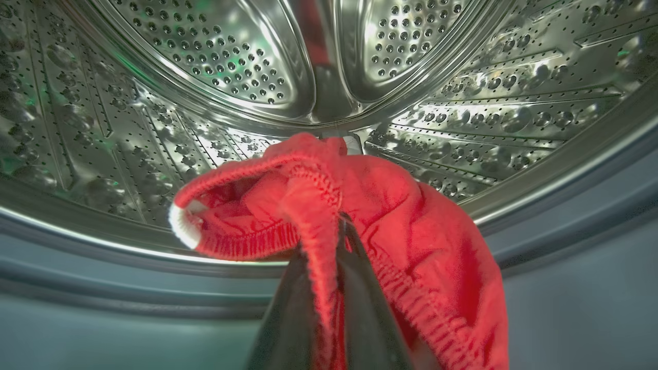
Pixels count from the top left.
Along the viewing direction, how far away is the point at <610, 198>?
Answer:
0.18 metres
